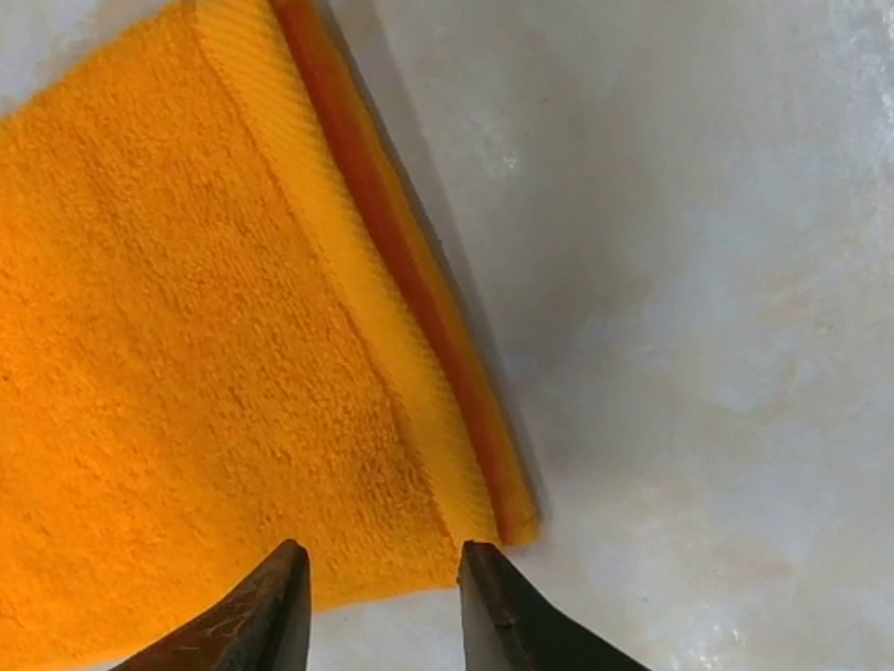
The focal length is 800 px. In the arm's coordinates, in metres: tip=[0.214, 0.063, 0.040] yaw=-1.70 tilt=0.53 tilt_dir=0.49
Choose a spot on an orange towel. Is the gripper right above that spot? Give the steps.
Orange towel: at (116, 371)
Where the gripper would land: (428, 495)
Error right in the image ~ -0.074 m
Error up in the image ~ 0.020 m
Image right, in the arm's axes = (cos(yaw), sin(yaw)) = (cos(-1.70), sin(-1.70)) = (-0.129, -0.992)
Image up, in the arm's axes = (-sin(yaw), cos(yaw)) = (0.992, -0.129)
Move = error right * image right + error up * image up = -0.074 * (-0.129, -0.992) + 0.020 * (0.992, -0.129) = (0.029, 0.071) m
Target = tip + move = (0.214, 0.063) + (0.029, 0.071) = (0.243, 0.134) m
Distance to move = sqrt(0.029**2 + 0.071**2) = 0.077 m
Lined up (within 0.02 m)? 0.077 >= 0.02, so no
